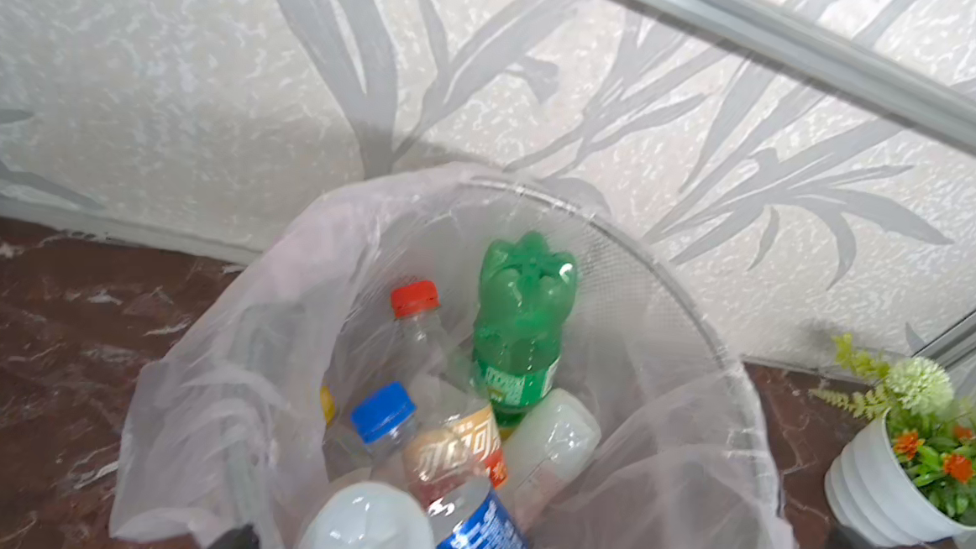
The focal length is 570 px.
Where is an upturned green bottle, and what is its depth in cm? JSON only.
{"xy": [521, 314], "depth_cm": 34.4}
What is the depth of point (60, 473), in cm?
40.3
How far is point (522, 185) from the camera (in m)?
0.358
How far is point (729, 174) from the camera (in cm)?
58.9
